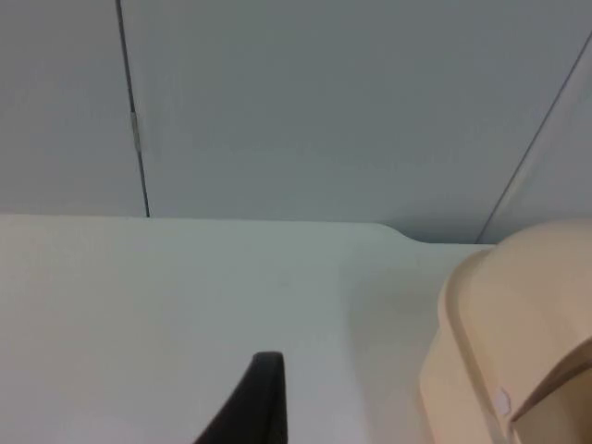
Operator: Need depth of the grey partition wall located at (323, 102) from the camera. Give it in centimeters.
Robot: 53.8 cm
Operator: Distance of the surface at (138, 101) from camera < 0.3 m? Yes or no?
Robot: no
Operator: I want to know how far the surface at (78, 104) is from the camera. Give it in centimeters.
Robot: 52.0 cm
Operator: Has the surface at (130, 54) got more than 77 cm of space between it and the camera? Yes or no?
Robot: no
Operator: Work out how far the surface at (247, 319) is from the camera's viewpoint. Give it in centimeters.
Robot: 56.5 cm
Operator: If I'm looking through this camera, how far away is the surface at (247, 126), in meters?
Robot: 0.552 m
